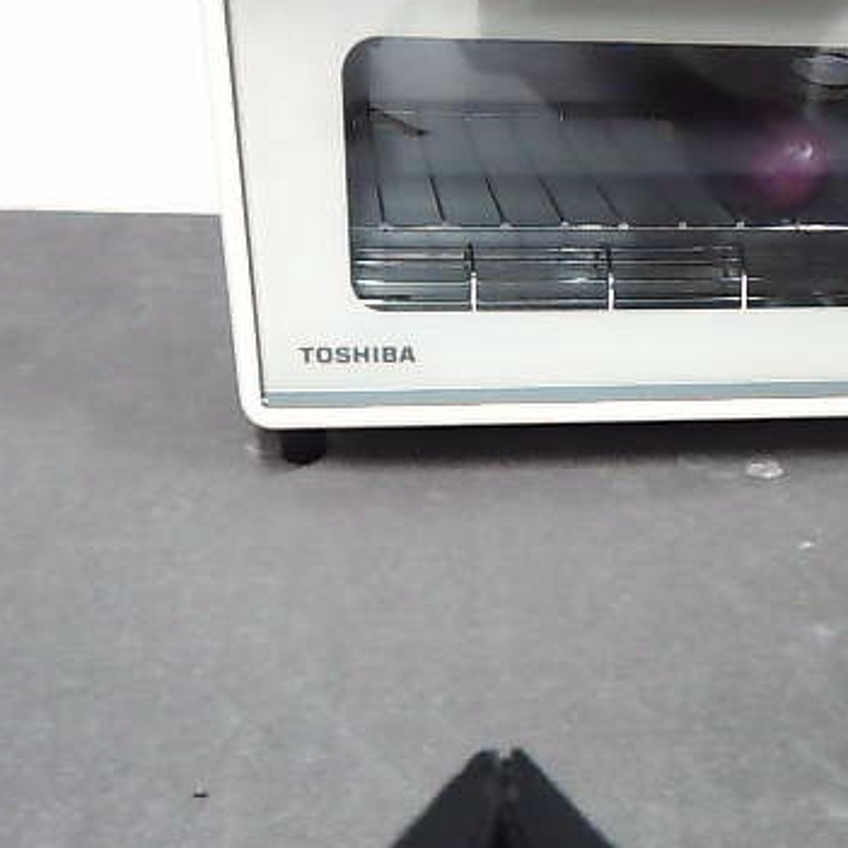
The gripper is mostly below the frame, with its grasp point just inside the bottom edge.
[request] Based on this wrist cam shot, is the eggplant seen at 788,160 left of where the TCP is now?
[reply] no
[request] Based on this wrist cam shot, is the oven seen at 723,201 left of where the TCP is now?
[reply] no
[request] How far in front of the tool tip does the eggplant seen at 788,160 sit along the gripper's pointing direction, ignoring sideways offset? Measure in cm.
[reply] around 30.1 cm
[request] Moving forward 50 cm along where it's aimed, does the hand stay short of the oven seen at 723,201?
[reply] no
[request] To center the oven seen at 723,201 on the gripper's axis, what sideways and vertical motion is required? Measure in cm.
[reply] 7.7 cm right, 5.6 cm up
